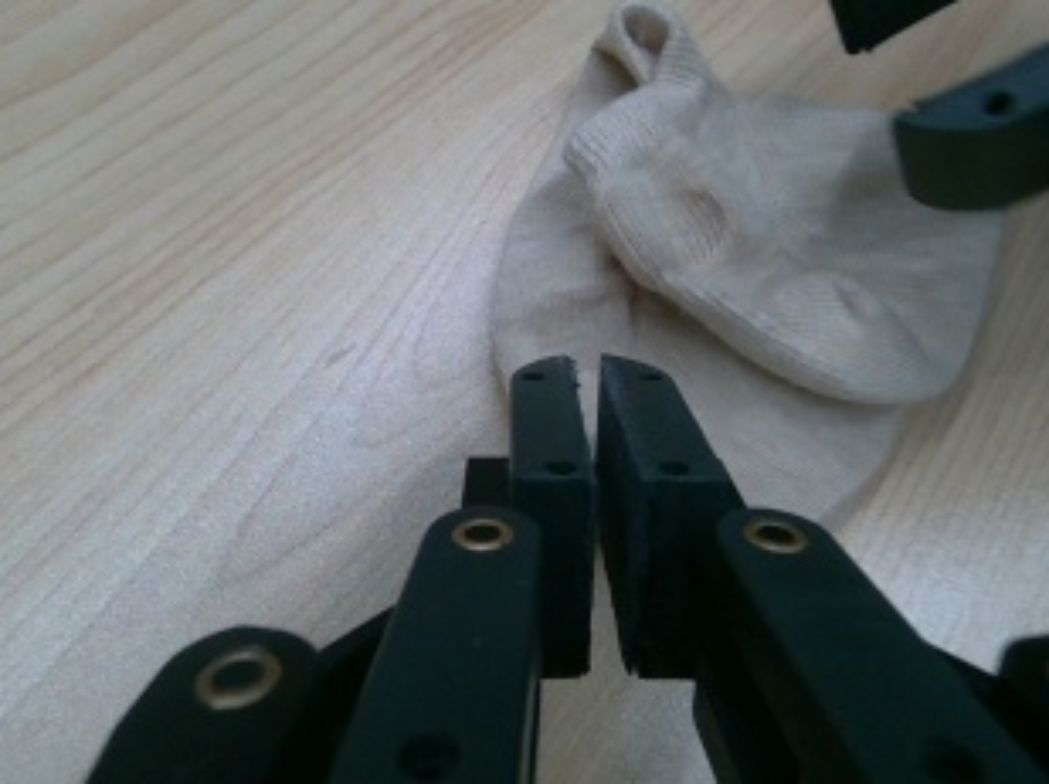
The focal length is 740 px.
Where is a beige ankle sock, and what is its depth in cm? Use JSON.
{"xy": [724, 252], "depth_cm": 12.7}
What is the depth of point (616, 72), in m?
0.171
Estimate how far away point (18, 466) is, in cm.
12.4
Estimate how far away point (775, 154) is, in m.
0.154
